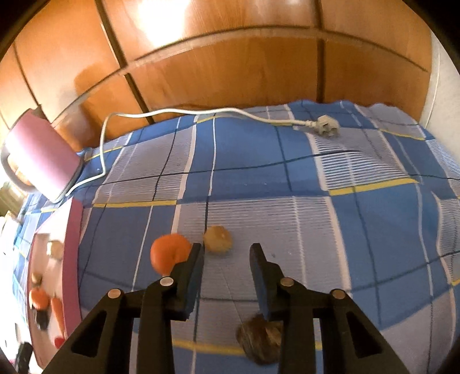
| camera range to the dark fruit @ column 260, row 342 | 9.0 centimetres |
| gripper opening for the small tan fruit @ column 218, row 238 | 2.6 centimetres |
| direct distance the dark fruit @ column 260, row 342–the small tan fruit @ column 218, row 238 | 9.3 centimetres |
